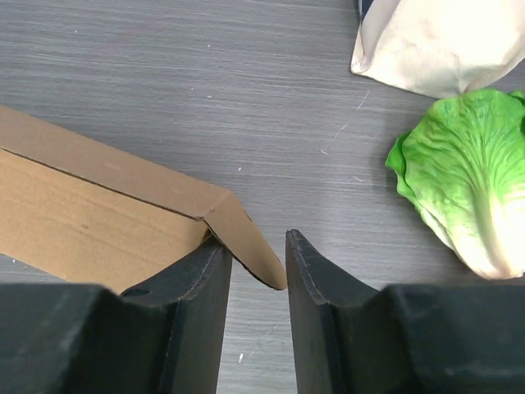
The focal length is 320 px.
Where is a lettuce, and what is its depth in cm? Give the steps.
Position in the image: (467, 172)
Edge pixels: (455, 98), (455, 252)
Apparent size = 252 − 98 = 154 px
Actual size ≈ 14.5 cm
Depth = focal length × actual size ÷ apparent size = 320 × 14.5 ÷ 154 = 30.1 cm
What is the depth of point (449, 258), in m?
0.347
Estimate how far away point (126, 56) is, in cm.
36.6
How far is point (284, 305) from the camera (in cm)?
33.0
